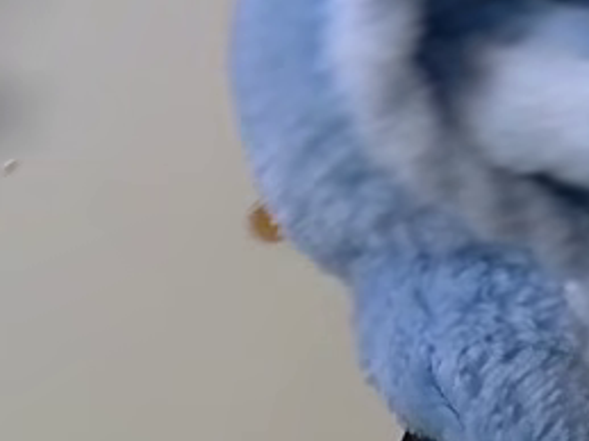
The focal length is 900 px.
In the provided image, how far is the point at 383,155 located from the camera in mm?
86

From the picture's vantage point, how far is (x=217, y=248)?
18.9 cm

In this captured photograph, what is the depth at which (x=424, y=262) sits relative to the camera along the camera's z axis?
0.09 meters

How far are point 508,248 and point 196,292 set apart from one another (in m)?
0.11

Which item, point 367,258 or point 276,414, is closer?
point 367,258

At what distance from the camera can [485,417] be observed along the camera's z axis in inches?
3.12

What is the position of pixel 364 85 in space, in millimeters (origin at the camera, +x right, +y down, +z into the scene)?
(7, -13, 87)

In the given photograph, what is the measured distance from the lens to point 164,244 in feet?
0.65

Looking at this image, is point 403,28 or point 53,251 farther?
point 53,251

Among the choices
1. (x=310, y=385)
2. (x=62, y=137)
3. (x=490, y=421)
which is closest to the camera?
(x=490, y=421)

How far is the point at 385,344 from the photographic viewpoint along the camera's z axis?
0.09m

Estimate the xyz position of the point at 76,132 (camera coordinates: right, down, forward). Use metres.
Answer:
(-0.051, -0.020, 0.229)

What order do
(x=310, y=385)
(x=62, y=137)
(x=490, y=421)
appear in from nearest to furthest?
(x=490, y=421) → (x=310, y=385) → (x=62, y=137)

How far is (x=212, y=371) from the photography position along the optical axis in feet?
0.58

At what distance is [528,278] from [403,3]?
0.03 m

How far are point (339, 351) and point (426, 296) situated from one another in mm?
79

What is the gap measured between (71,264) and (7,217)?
0.095ft

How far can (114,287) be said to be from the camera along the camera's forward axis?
0.20m

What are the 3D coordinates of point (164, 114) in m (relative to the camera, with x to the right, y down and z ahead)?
(-0.028, -0.023, 0.213)

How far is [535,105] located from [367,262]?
22 mm

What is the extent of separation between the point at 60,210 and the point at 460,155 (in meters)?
0.15

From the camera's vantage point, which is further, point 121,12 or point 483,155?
point 121,12

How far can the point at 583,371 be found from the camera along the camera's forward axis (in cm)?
8.0
